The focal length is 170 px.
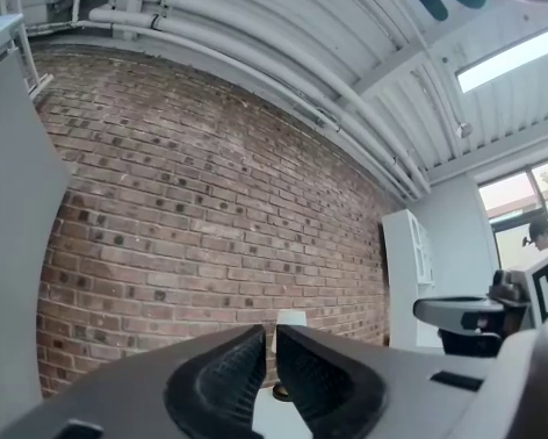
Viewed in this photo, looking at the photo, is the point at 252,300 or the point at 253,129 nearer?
the point at 252,300

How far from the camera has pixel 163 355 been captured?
0.177 ft

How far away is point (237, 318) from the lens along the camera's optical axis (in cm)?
65.4

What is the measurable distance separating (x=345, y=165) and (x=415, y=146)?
125.0 cm

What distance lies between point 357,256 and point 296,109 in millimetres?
1333

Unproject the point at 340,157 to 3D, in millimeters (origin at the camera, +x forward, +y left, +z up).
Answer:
(1596, -636, 601)

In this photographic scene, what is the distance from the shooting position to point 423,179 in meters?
1.828

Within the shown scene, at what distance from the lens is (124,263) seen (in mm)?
495

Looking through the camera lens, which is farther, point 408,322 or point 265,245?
point 408,322

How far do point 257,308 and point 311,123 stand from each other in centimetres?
155.0

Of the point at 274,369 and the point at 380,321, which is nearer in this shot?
the point at 274,369

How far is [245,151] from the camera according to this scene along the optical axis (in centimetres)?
96.2

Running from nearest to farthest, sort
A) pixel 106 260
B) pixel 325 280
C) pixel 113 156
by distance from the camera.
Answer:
pixel 106 260 < pixel 113 156 < pixel 325 280

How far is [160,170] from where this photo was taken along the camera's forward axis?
2.207 feet

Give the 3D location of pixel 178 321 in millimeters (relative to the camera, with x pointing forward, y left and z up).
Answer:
(531, 355, -371)

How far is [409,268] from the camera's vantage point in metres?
1.220

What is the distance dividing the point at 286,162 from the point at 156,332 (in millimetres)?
1130

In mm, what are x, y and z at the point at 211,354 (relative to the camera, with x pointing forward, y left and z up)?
(61, 27, -59)

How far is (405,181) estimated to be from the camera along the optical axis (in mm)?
1911

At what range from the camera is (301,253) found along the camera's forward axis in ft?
3.130

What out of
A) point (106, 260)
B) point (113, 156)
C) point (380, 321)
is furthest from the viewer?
point (380, 321)

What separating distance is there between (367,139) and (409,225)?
85.7cm

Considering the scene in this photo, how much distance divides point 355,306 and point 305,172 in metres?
1.011
